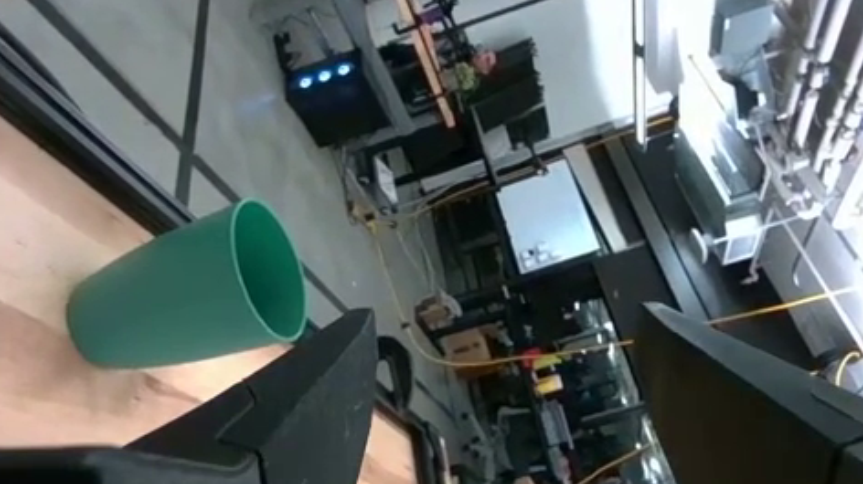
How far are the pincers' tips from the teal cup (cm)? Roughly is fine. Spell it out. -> twenty-two centimetres
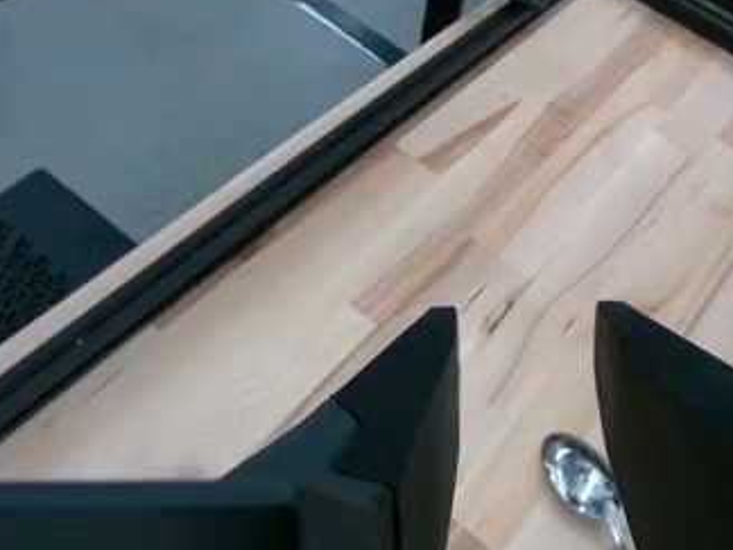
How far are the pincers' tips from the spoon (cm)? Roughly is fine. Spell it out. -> thirty-two centimetres
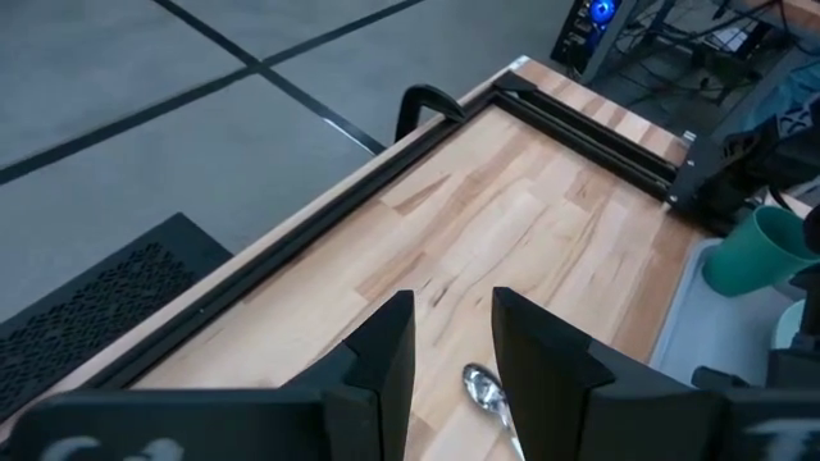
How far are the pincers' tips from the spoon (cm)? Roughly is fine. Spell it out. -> thirty-two centimetres
